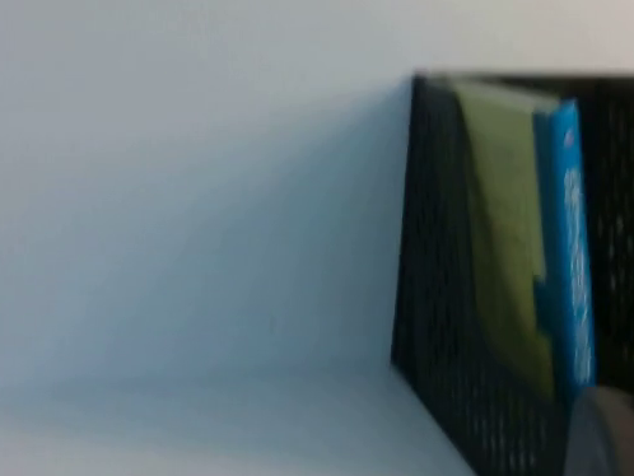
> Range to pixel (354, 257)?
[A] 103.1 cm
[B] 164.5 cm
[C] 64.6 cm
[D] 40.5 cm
C
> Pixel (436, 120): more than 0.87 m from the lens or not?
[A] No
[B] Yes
A
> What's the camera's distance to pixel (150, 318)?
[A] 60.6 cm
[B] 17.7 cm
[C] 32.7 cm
A
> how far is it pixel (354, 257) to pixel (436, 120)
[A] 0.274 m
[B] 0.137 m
B
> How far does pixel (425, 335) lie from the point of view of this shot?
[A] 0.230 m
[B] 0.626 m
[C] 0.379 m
B
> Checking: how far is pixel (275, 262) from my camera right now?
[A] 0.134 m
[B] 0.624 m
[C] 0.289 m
B
